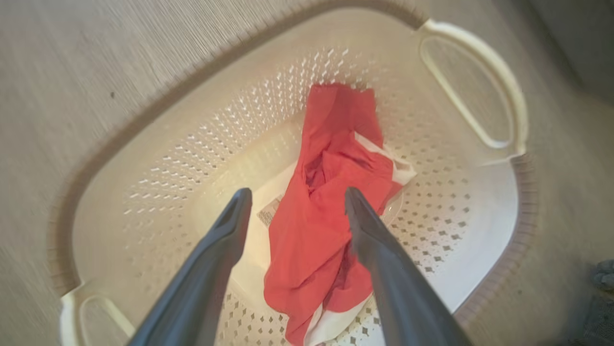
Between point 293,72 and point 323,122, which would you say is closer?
point 293,72

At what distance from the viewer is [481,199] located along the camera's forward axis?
188 mm

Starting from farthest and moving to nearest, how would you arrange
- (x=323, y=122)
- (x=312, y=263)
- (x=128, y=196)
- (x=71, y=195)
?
(x=323, y=122) → (x=312, y=263) → (x=128, y=196) → (x=71, y=195)

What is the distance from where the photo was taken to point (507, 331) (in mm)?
327

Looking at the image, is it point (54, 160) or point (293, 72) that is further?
point (54, 160)

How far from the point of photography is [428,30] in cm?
14.6

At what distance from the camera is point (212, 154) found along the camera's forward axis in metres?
0.221

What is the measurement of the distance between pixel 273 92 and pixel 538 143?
0.359 m

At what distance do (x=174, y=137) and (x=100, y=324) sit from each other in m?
0.131

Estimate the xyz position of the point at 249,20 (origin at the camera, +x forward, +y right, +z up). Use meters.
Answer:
(0.309, -0.074, 0.193)

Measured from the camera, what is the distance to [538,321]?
31.8 centimetres

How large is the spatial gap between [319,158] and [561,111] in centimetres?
38.2

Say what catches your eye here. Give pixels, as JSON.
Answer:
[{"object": "white handle", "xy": [474, 82]}, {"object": "paper label", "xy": [269, 211]}]

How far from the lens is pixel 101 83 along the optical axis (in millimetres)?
286

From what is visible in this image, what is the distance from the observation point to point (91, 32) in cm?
28.9

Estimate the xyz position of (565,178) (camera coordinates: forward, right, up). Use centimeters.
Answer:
(30.6, 36.4, -1.7)

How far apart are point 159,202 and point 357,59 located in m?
0.215

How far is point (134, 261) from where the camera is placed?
0.190m
